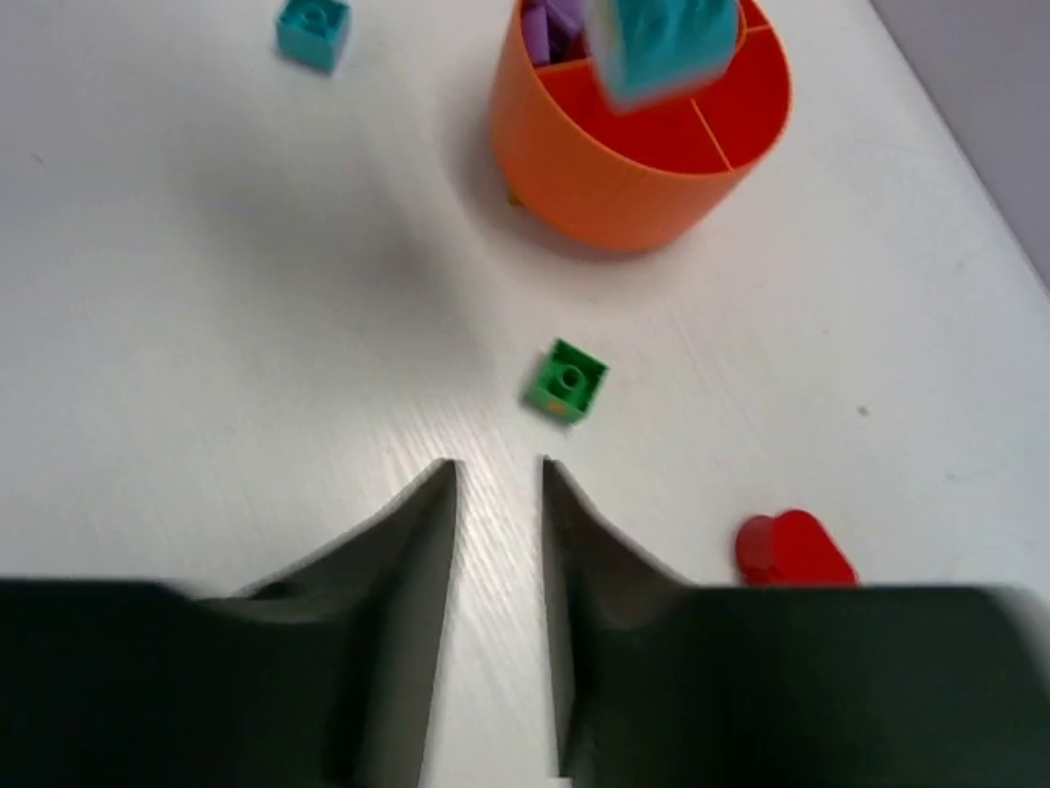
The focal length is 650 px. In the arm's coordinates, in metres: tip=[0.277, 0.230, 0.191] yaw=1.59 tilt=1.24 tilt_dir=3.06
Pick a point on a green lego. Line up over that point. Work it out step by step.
Green lego: pixel (563, 389)
Going straight down, the gripper lands at: (407, 552)
Gap right in the image ≈ 0.072 m
Gap up in the image ≈ 0.084 m
Image right, in the arm's axes = (cos(yaw), sin(yaw)) = (cos(1.59), sin(1.59)) = (-0.019, 1.000)
Image up, in the arm's axes = (-sin(yaw), cos(yaw)) = (-1.000, -0.019)
Move = gap right × image right + gap up × image up = 0.072 × (-0.019, 1.000) + 0.084 × (-1.000, -0.019) = (-0.085, 0.070) m
Goal = tip + move = (0.277, 0.230) + (-0.085, 0.070) = (0.192, 0.300) m
Length of the move = √((-0.085)² + 0.070²) = 0.110 m
Lined up already (within 0.02 m)? 0.110 ≥ 0.02, so no
